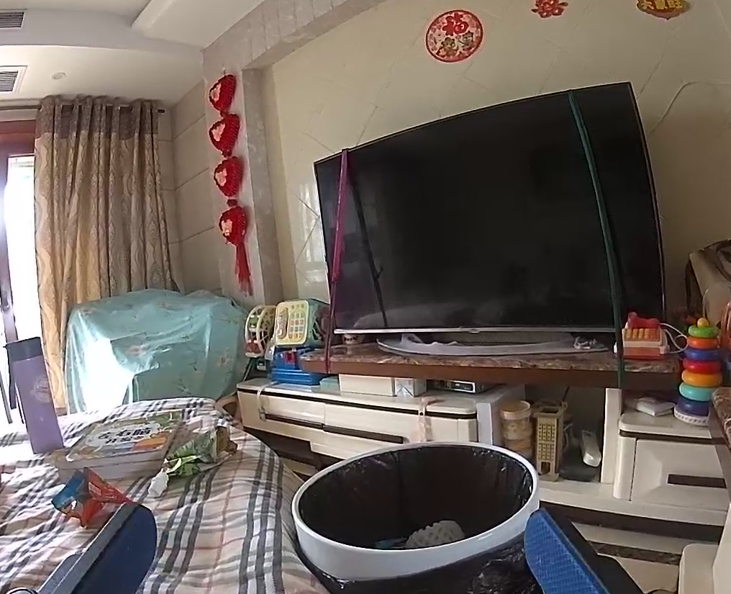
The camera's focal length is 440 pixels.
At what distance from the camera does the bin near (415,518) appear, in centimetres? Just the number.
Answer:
41.1
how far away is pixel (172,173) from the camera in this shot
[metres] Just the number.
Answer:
2.860
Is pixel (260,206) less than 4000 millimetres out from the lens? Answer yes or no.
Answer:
yes
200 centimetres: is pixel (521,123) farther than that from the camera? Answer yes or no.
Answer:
no
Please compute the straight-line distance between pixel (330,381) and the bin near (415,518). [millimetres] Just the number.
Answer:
1266
